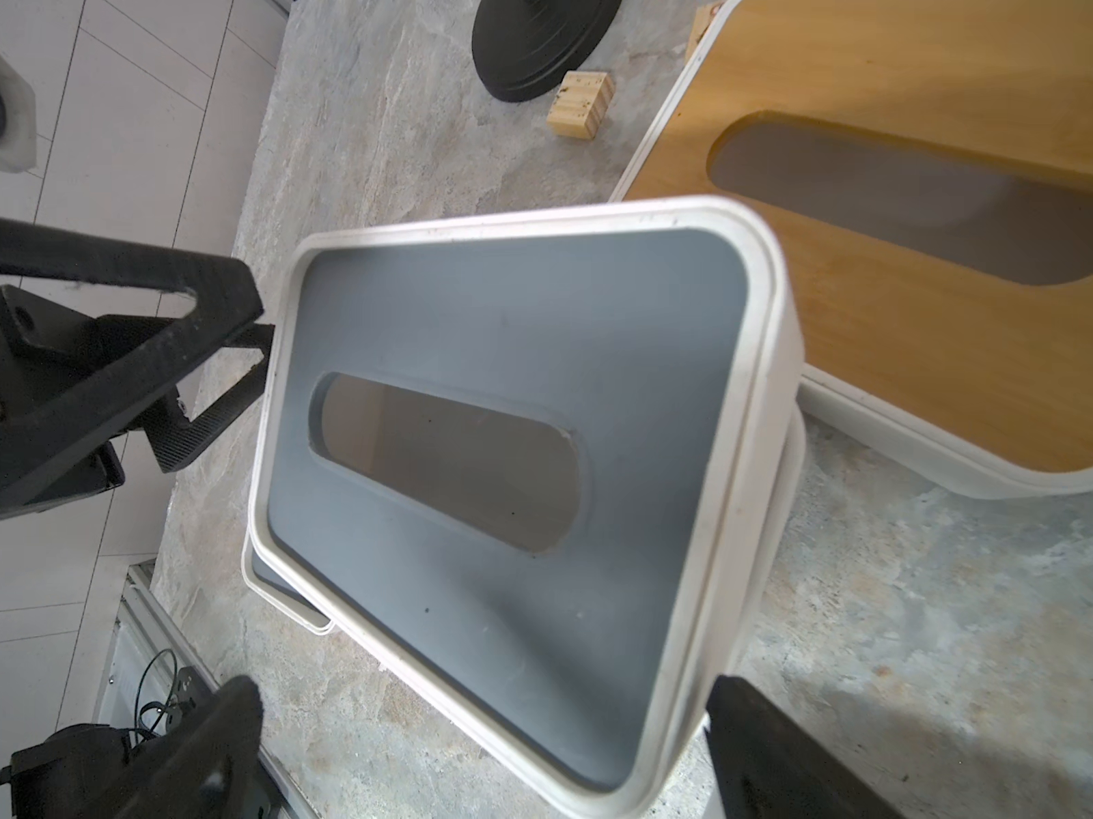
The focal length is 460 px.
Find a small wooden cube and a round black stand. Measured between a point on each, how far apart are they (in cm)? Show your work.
Small wooden cube: pixel (584, 95), depth ≈ 28.1 cm
Round black stand: pixel (534, 38), depth ≈ 31.1 cm
Offset across the image ≈ 6.2 cm
Depth offset = 31.1 - 28.1 = 3.0 cm
Straight-line distance = √(offset across the image² + depth offset²) = √(6.2² + 3.0²) = 6.9 cm
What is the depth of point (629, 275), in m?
0.096
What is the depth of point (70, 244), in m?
0.116
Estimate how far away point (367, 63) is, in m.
0.455
